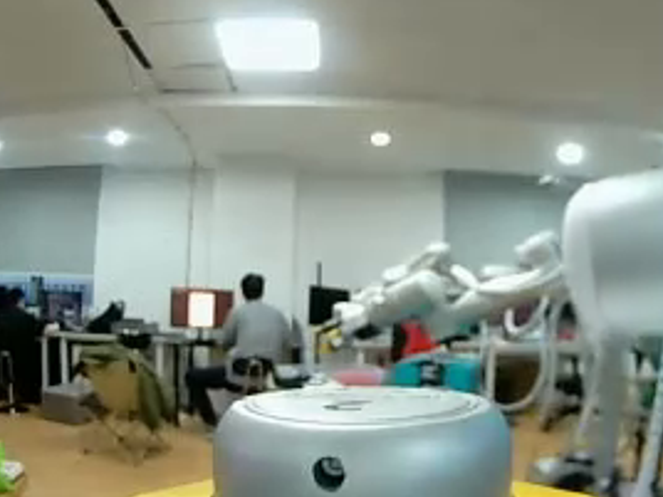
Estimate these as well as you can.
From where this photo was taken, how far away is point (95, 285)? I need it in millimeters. Looks like 4648 millimeters.
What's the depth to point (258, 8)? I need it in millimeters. Approximately 2639 millimeters.
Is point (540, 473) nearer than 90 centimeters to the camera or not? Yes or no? no
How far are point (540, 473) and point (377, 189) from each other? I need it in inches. Close to 122.3 inches.
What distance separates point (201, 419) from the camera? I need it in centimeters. The depth is 408.3 centimeters.
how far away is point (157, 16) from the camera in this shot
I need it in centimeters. The depth is 265.0 centimeters.
